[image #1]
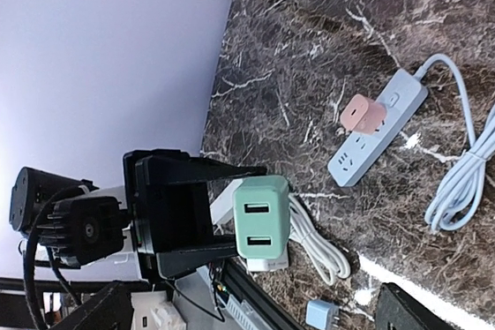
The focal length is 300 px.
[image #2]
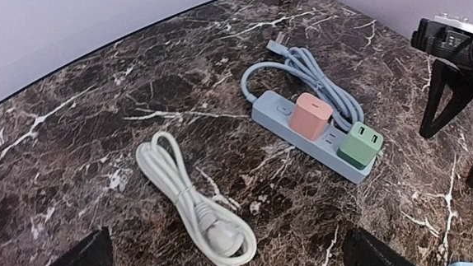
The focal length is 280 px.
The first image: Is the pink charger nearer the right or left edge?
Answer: right
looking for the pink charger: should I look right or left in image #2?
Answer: right
